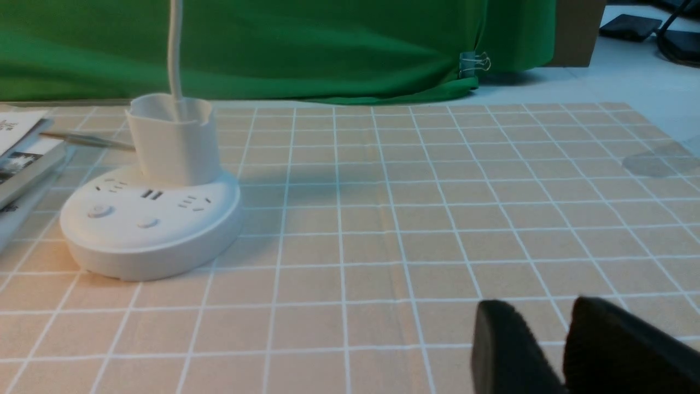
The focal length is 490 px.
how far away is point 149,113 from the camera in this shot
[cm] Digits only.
40.4

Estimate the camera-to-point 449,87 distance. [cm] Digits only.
63.8

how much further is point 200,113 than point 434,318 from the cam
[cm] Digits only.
7.1

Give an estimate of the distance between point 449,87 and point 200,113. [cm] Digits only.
34.7

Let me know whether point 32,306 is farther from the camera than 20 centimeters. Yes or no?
Yes.

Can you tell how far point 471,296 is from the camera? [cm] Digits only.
35.0

